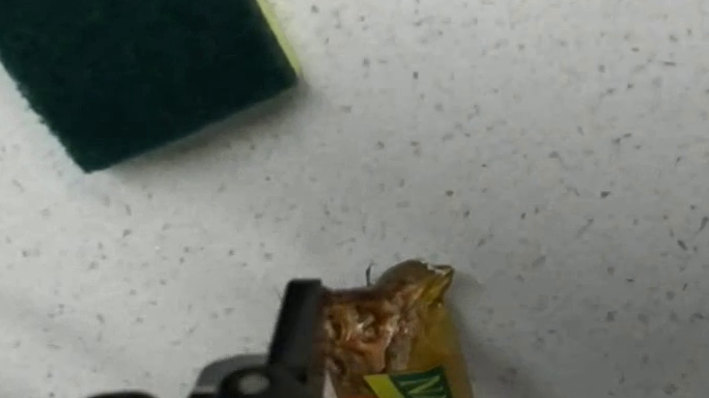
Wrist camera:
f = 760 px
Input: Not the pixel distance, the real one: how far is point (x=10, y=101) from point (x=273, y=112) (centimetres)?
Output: Roughly 8.0 cm.
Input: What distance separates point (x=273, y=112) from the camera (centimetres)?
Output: I'd estimate 22.0 cm.
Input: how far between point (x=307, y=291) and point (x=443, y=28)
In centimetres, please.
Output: I'd say 9.0 cm.
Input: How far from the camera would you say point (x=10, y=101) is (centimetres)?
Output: Point (x=10, y=101) sits about 23.1 cm away.
